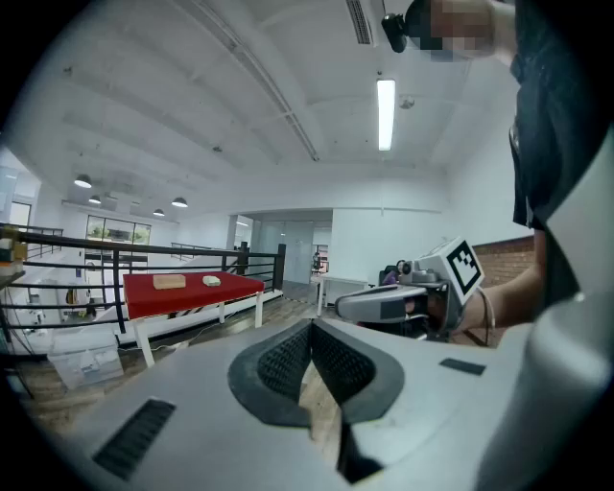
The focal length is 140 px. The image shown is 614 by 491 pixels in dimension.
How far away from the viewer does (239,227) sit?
604.2 centimetres

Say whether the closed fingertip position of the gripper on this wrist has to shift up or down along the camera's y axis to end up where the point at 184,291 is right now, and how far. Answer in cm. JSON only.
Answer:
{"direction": "down", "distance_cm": 29.7}

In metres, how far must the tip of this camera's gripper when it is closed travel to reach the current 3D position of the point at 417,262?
0.18

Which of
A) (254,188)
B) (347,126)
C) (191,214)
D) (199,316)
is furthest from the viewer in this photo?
(191,214)

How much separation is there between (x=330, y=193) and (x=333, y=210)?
0.43 meters

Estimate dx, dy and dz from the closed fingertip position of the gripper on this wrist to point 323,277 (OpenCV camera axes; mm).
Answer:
(265, 532, 2442)

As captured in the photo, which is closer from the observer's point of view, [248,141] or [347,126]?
[347,126]

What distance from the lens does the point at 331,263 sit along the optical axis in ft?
10.36

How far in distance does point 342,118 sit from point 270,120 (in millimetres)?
1404

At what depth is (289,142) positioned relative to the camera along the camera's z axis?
121.64 inches

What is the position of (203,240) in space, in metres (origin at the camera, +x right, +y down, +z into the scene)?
(-4.295, -0.202, 5.193)

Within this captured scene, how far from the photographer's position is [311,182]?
348.2 cm

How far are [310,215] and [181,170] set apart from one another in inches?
201.80

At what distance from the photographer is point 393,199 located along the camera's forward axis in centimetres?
277.8

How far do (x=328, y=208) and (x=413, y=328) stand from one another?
331.9cm

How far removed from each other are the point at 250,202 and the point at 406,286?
4.61 metres

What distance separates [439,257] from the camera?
13.9cm

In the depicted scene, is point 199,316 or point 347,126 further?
point 347,126

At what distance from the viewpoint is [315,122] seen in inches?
90.10

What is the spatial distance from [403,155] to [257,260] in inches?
219.69

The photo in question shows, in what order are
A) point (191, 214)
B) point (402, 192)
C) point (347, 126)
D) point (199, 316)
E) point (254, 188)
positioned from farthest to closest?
point (191, 214), point (254, 188), point (402, 192), point (347, 126), point (199, 316)

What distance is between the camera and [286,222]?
5.83m

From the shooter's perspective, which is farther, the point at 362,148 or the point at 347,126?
the point at 362,148

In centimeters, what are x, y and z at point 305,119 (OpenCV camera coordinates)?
(-5.7, -236.3, 221.2)

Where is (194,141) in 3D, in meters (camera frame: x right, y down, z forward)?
(-2.994, -2.725, 2.714)

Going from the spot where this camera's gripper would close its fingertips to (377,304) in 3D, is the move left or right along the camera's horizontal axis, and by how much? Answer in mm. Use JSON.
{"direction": "right", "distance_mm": 68}

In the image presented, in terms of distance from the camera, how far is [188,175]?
14.154ft
